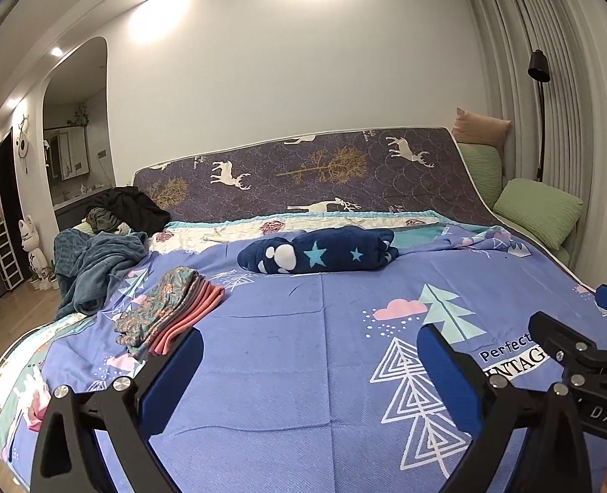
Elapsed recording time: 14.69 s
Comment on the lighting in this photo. The scene is lit by indoor ceiling lights, with a bright glare near the top left.
Guess how far the blue bedsheet near [307, 422] is from the lens. It's roughly 228 mm from the lens.
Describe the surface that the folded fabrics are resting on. They are on a large, soft surface covered with a blue sheet printed with trees and clouds.
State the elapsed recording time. 14.69 s
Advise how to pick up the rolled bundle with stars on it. Grip it gently around the middle and lift it slowly so that it stays rolled.
